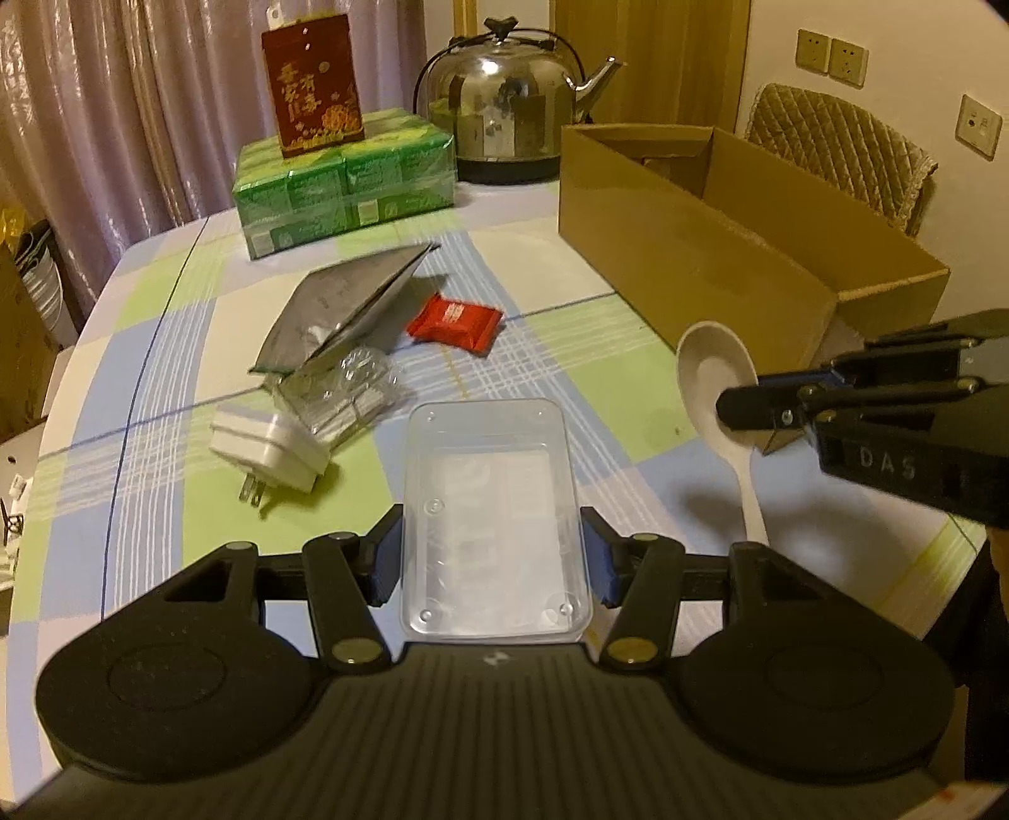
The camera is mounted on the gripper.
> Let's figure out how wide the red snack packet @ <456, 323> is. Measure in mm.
36 mm
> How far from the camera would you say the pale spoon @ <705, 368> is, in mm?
183 mm
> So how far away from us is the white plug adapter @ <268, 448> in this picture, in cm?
22.6 cm
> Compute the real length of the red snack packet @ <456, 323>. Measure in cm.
6.4 cm
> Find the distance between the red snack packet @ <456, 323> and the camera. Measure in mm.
352 mm
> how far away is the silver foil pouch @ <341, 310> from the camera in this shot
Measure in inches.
12.3 in
